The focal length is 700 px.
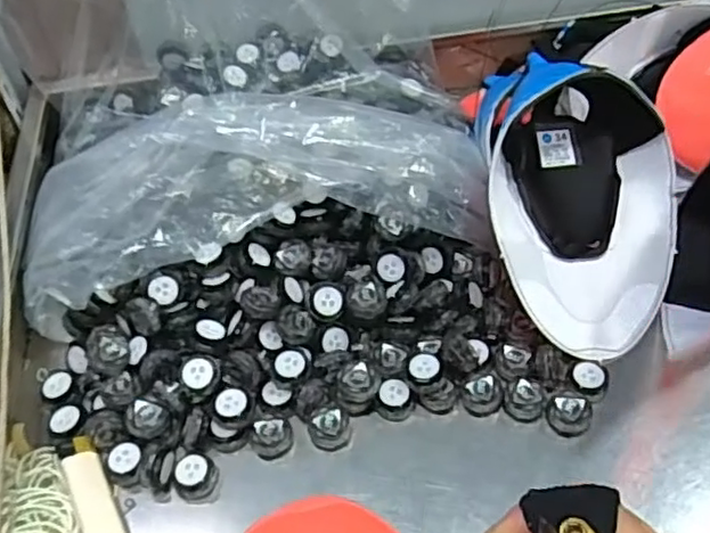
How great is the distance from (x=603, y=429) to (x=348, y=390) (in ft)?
0.560

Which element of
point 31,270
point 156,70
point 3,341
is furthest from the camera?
point 156,70

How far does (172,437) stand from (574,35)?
0.479m

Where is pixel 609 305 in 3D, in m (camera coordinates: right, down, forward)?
(0.180, 0.028, 0.494)

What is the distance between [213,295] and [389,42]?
0.917ft

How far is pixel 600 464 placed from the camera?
442mm

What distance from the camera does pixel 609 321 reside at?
491 millimetres

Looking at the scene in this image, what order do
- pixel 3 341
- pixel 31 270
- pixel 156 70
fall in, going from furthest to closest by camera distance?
pixel 156 70 > pixel 31 270 > pixel 3 341

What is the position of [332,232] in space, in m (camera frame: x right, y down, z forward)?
(-0.017, -0.025, 0.522)

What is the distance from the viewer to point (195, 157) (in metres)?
0.511

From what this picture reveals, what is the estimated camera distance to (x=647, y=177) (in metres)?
0.512

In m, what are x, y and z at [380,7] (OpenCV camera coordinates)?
(0.021, -0.222, 0.596)

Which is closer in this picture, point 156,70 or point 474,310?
point 474,310

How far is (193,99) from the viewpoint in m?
0.574

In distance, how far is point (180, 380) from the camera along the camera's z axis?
463 mm

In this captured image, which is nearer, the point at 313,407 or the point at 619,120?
the point at 313,407

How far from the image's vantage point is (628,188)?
0.516m

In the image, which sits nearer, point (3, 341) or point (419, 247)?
point (3, 341)

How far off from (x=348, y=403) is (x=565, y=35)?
0.391 meters

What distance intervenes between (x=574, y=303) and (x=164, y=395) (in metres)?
0.284

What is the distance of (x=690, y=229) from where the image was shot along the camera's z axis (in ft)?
1.649

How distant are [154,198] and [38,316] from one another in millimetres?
117

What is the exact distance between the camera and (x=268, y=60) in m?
0.611
